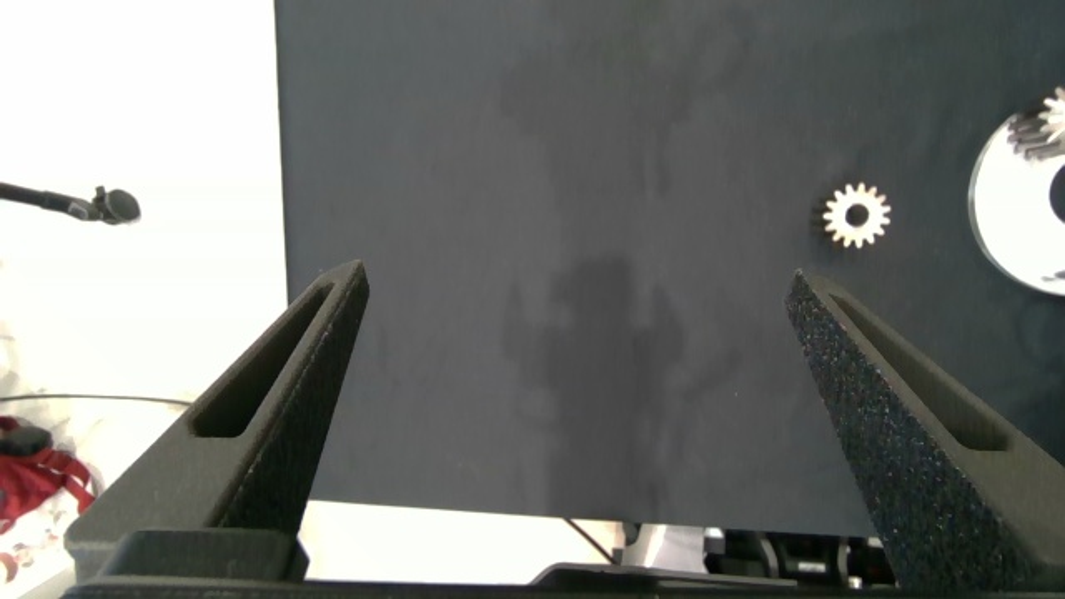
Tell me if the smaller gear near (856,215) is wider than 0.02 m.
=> Yes
